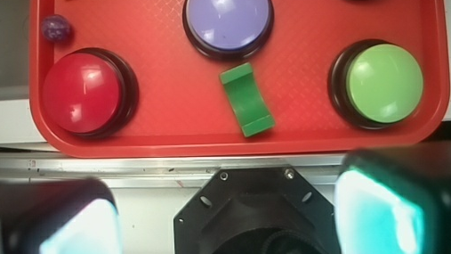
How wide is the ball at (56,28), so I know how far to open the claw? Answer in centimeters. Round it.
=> 3 cm
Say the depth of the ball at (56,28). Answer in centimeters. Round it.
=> 27 cm
